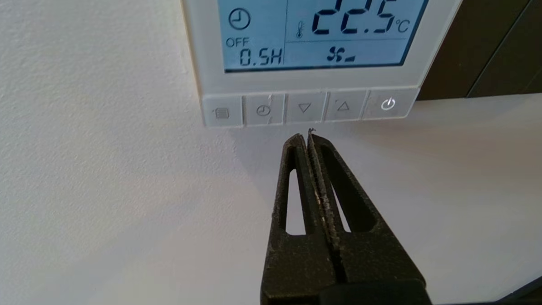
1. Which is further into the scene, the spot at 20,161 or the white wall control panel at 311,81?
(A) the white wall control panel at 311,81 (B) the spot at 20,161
(B) the spot at 20,161
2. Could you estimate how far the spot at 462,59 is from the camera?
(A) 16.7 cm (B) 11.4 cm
(B) 11.4 cm
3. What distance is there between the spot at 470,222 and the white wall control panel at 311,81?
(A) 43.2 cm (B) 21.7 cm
(B) 21.7 cm
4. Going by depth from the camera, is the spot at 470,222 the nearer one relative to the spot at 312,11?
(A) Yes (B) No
(B) No
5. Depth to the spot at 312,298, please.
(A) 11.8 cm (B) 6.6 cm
(B) 6.6 cm
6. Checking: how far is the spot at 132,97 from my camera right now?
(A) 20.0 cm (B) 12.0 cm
(B) 12.0 cm
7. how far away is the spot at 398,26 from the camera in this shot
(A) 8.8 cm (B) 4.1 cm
(A) 8.8 cm
